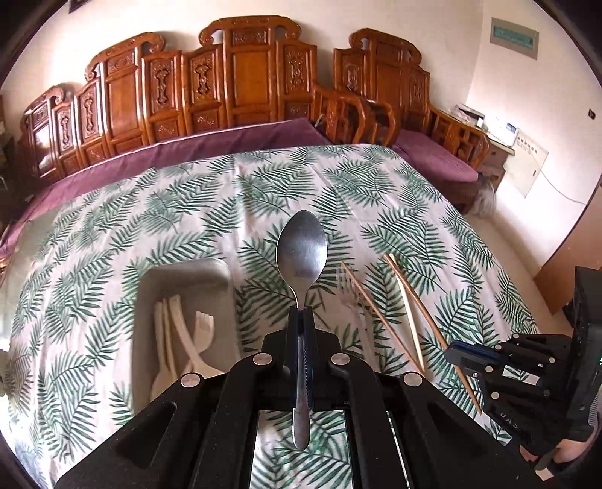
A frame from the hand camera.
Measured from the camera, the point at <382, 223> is 16.2 in away.
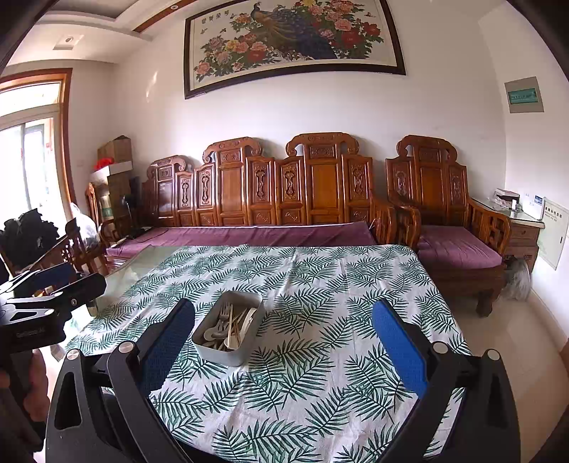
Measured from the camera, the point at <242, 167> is 62.8 in away.
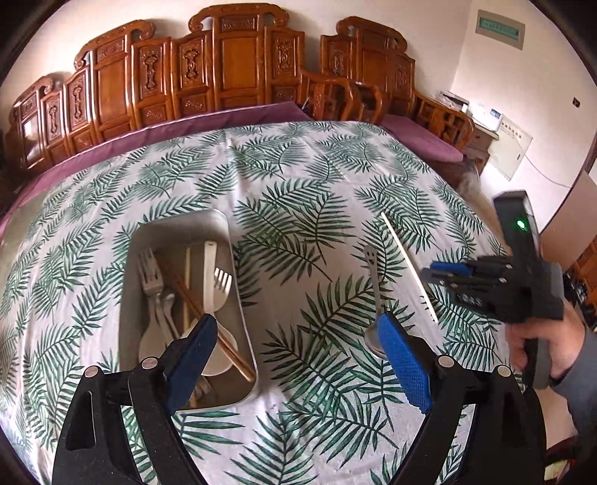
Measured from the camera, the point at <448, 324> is 9.6 in away.
